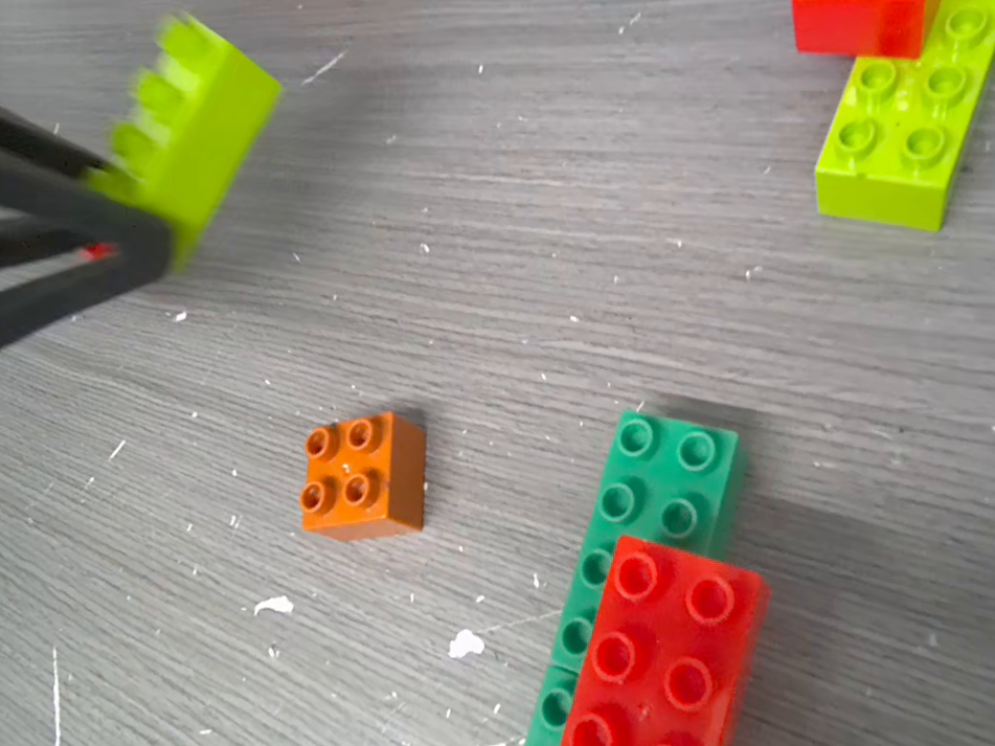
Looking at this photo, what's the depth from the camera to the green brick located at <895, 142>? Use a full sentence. The distance from the camera to the green brick located at <895, 142> is 17.4 cm.
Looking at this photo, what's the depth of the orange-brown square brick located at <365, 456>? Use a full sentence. The distance from the camera to the orange-brown square brick located at <365, 456> is 21.5 cm.
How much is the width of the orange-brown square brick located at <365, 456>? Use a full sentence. Width-wise, the orange-brown square brick located at <365, 456> comes in at 3.5 cm.
